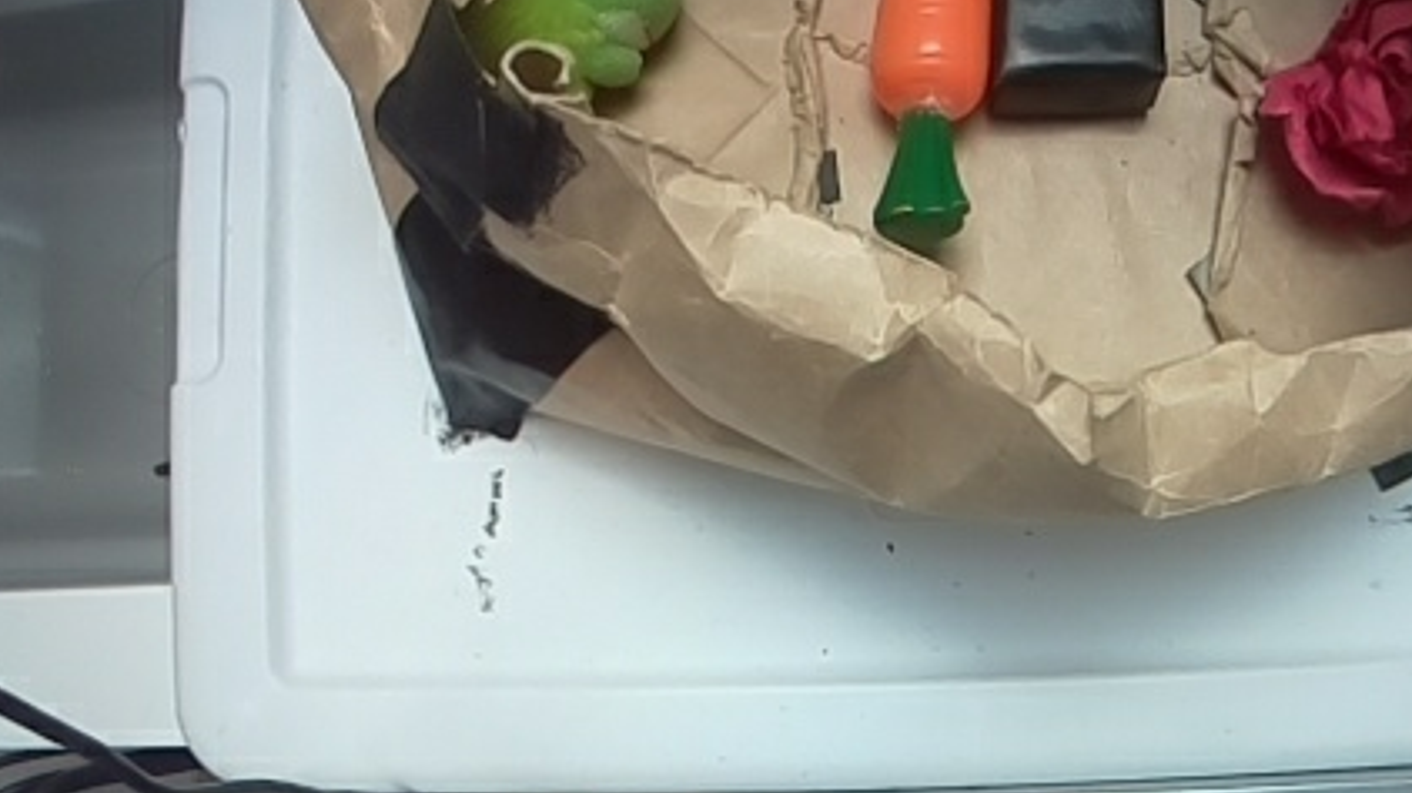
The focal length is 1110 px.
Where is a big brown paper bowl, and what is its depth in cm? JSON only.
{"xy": [921, 363], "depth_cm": 16.8}
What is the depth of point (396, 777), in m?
0.284
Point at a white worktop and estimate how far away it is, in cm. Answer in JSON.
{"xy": [988, 617], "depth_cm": 28.2}
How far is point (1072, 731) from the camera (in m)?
0.280
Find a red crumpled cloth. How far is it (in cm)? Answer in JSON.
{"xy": [1376, 102], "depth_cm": 25.8}
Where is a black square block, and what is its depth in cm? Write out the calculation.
Position in the image: (1079, 5)
Opposite edges: (995, 15), (1162, 15)
Size in the image = 1162 - 995 = 167 px
Real size ~ 4.2 cm
Distance = focal length * real size / size in the image = 1110 * 4.2 / 167 = 27.9 cm
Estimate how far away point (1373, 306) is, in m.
0.283
